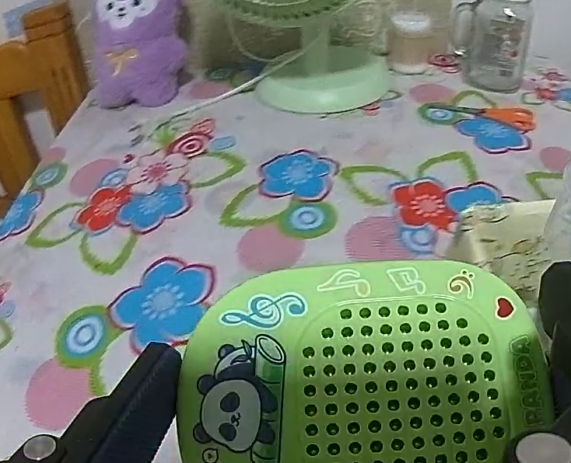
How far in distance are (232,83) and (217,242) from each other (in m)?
0.314

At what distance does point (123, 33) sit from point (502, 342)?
1.922 feet

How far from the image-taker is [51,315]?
35.3cm

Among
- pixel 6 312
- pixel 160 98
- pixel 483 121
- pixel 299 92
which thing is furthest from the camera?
pixel 160 98

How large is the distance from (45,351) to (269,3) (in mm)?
374

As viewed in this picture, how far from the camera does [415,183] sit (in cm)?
42.8

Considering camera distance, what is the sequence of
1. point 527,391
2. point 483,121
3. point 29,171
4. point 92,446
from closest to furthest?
point 92,446
point 527,391
point 483,121
point 29,171

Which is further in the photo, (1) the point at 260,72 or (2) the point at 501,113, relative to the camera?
(1) the point at 260,72

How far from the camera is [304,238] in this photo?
38.9cm

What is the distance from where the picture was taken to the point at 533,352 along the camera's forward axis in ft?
0.342

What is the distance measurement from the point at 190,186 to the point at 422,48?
36.4 cm

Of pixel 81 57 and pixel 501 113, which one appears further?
pixel 81 57

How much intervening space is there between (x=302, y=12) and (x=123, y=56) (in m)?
0.252

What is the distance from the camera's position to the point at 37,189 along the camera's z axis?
49.1 centimetres

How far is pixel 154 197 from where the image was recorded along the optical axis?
454 mm

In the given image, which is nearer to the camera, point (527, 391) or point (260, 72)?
point (527, 391)

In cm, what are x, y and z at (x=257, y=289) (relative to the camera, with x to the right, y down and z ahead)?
(-0.7, 1.5, 12.4)

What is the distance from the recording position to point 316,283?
0.401ft

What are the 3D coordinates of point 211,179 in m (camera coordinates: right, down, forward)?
(-0.074, -0.051, 0.466)

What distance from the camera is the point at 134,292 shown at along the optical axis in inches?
14.32

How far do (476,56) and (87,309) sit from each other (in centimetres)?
52.4

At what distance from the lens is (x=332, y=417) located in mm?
104

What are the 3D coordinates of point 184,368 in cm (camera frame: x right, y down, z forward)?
(-2.6, 3.4, 11.5)
